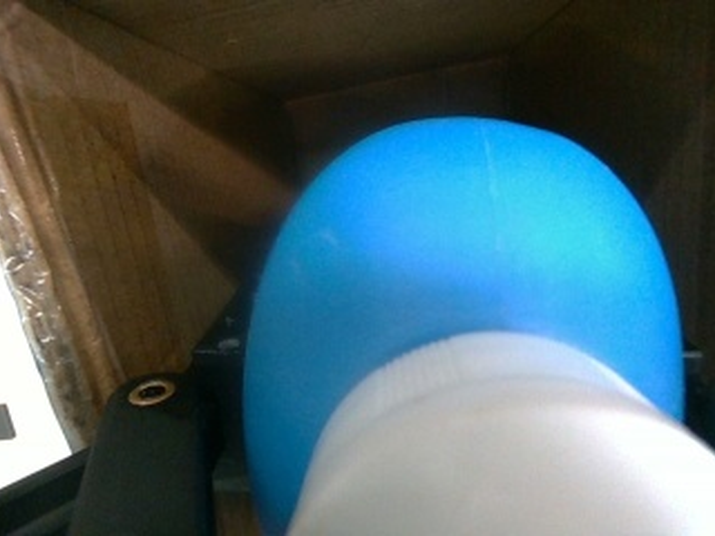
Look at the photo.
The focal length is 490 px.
Distance from the spot at pixel (313,152) to the spot at pixel (403,99)? Report lengths in mm. No need to be exact. ~45 millimetres
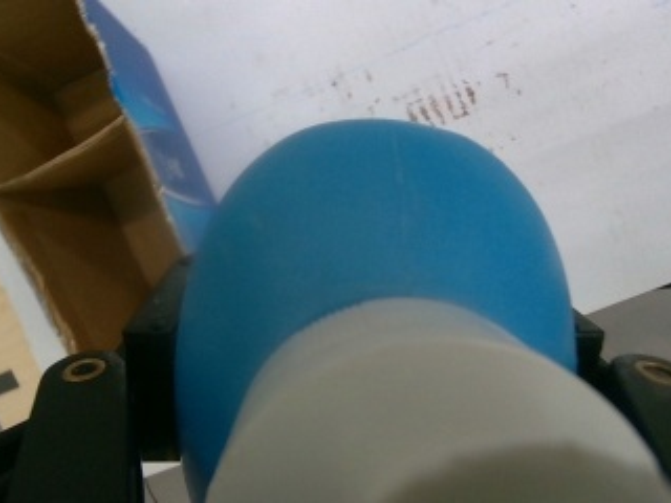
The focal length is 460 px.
Distance from the box located at (38,179) to the spot at pixel (103,269)? Report lengths in mm. No need to be exact. ~106 millimetres
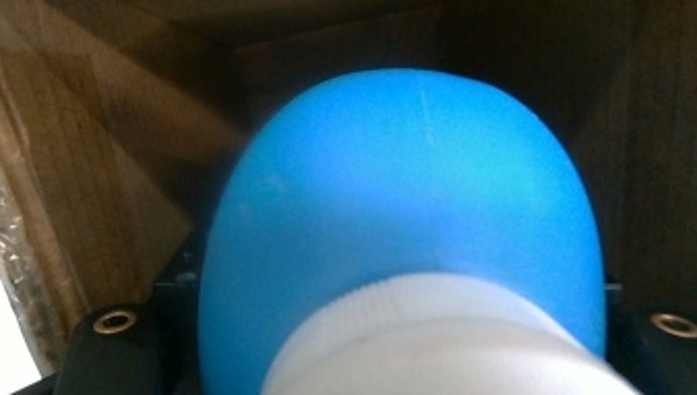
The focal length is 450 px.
Distance from the spot at pixel (664,333) to the white ribbed cap located at (462,383)? Report lengths in mm. No need to be exact. ~49 millimetres
